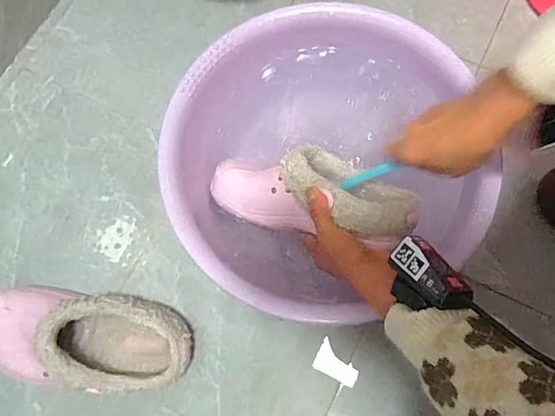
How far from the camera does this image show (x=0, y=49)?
0.64m

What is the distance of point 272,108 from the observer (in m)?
0.56

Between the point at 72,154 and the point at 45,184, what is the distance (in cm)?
5.2

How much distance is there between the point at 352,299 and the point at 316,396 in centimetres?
14.2

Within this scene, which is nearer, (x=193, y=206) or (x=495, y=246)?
(x=193, y=206)

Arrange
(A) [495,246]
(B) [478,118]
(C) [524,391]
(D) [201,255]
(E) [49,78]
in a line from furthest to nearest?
(E) [49,78] → (A) [495,246] → (D) [201,255] → (B) [478,118] → (C) [524,391]

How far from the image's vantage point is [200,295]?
57.1 cm

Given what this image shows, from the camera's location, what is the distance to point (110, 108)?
0.64 m

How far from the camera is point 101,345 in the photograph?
542 millimetres

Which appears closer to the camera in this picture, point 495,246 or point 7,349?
point 7,349

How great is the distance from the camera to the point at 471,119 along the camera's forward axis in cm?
33.4

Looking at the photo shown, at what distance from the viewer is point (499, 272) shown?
0.56 m

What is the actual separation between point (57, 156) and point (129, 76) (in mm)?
150

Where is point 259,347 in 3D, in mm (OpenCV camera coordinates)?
(-21, 172, 548)

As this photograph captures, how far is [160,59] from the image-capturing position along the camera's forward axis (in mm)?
655

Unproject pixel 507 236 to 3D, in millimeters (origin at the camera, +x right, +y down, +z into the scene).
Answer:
(310, 38, 567)

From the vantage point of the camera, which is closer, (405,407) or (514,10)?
(405,407)

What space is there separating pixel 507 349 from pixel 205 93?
1.328ft

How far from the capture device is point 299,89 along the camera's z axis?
1.828 feet

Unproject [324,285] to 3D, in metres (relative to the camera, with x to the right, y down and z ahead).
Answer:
(0.053, 0.085, 0.479)

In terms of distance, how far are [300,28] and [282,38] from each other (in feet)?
0.08

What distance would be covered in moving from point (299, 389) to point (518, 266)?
1.067ft

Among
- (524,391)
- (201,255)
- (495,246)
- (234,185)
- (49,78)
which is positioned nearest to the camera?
(524,391)
